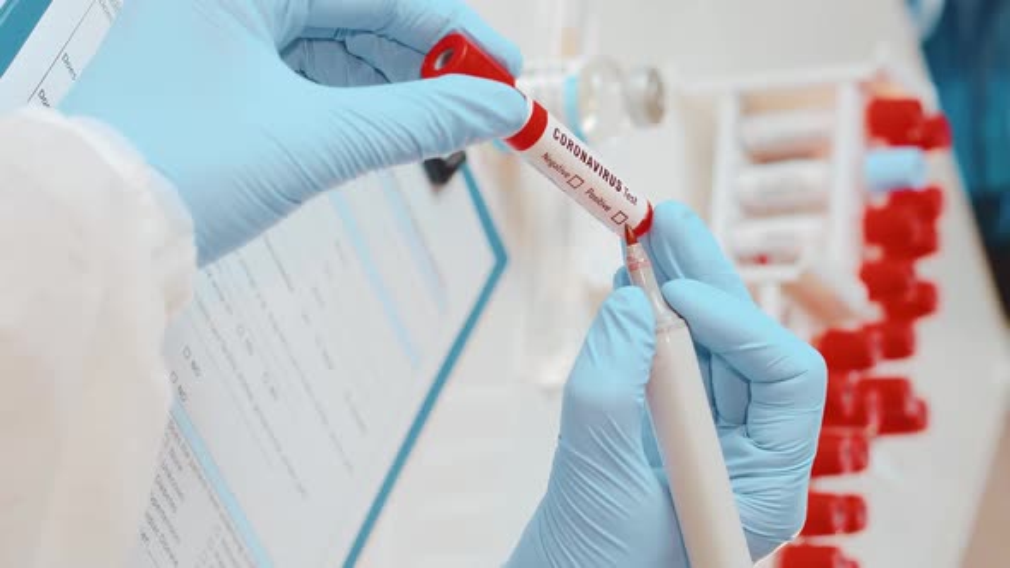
What gripper opening do I need for the blood sample in tube located at (550, 144)? Use centimeters.

1.5 centimetres

What's the real length of the red tube cap located at (463, 60), longest dimension? Use centimeters.

2.5 centimetres

How much distance separates the camera from the red tube cap located at (463, 60)? Use centimeters.

47.2 centimetres

How long is the blood sample in tube located at (550, 144) at its longest point? Use centimeters.

7.9 centimetres

